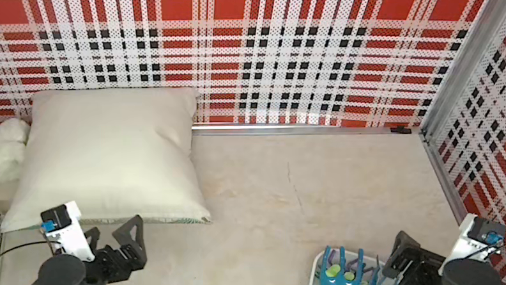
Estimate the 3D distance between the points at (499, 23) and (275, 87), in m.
0.496
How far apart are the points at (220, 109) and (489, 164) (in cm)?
65.3
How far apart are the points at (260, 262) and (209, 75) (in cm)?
47.9
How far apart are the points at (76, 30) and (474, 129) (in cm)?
95.2
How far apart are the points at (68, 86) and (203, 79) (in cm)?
34.5
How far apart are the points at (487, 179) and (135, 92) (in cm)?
84.8
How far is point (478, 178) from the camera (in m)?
1.087
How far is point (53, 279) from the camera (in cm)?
56.6
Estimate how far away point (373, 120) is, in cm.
126.5
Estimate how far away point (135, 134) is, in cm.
101.0
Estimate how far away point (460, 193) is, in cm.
114.9
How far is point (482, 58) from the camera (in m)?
1.063
